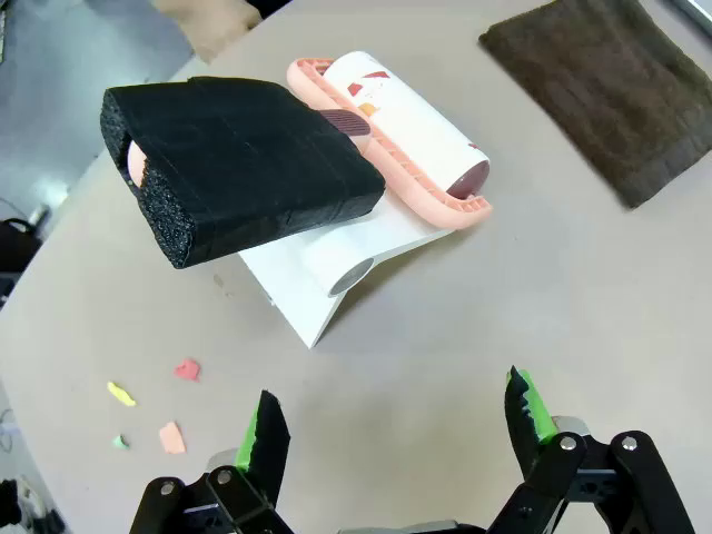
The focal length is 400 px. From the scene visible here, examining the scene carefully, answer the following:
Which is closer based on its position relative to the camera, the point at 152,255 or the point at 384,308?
the point at 384,308

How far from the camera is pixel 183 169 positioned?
10.4 centimetres

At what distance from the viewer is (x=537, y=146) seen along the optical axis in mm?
238

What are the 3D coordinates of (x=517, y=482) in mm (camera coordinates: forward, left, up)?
(217, -95, -120)

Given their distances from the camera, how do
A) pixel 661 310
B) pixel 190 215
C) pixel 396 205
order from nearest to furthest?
pixel 190 215, pixel 396 205, pixel 661 310

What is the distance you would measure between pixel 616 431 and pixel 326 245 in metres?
0.214

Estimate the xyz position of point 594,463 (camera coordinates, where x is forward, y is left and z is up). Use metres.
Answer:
(0.082, -0.057, -0.044)

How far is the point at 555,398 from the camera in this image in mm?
220

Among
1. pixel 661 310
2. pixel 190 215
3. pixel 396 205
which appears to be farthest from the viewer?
pixel 661 310

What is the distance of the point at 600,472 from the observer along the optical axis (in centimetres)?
7.9

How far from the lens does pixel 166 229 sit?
0.337ft

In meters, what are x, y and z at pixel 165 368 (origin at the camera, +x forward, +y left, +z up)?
(0.263, 0.144, -0.058)

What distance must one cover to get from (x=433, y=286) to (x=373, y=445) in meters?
0.105

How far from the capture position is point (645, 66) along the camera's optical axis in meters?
0.220

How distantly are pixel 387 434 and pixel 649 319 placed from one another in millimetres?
184

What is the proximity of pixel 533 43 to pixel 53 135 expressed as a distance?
1.560 metres

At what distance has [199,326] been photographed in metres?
0.262

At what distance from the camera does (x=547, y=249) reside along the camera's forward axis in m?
0.231

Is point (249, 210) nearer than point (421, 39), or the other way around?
point (249, 210)

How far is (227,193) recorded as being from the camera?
108 millimetres

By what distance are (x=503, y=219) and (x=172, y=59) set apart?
1.239 metres

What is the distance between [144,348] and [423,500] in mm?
224

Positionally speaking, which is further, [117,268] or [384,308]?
[117,268]
